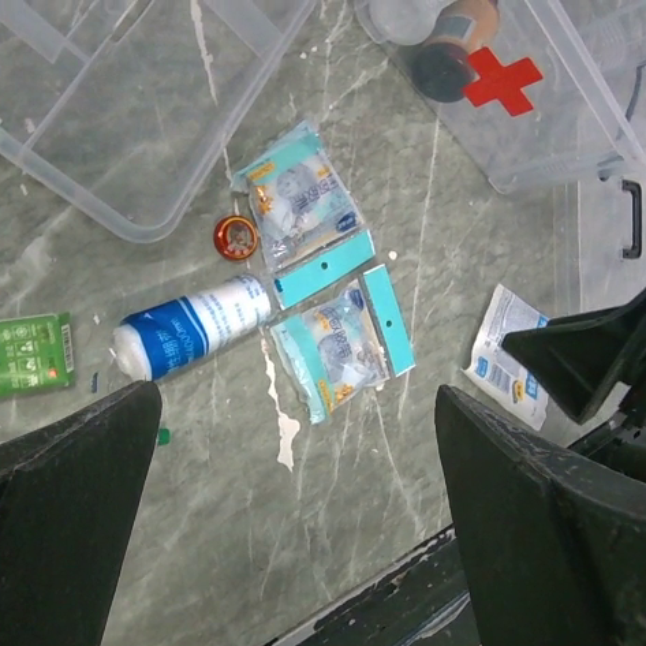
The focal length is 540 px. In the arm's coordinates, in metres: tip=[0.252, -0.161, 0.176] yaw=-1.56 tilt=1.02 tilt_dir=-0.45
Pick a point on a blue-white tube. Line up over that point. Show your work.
Blue-white tube: pixel (159, 340)
Going straight down, the gripper lands at: (160, 368)
Offset right in the picture: about -0.001 m
Offset up in the picture: about 0.014 m
Picture right, in the arm's axes = (cos(yaw), sin(yaw)) = (cos(-1.56), sin(-1.56)) = (0.011, -1.000)
Picture up, in the arm's axes = (-sin(yaw), cos(yaw)) = (1.000, 0.011)
Move = offset right * picture right + offset up * picture up = -0.001 * (0.011, -1.000) + 0.014 * (1.000, 0.011) = (0.014, 0.001) m
New position = tip + move = (0.252, -0.161) + (0.014, 0.001) = (0.266, -0.160) m
Length of the move = sqrt(0.014^2 + 0.001^2) = 0.014 m
Lined up before moving (within 0.02 m)? 0.014 < 0.02, so yes
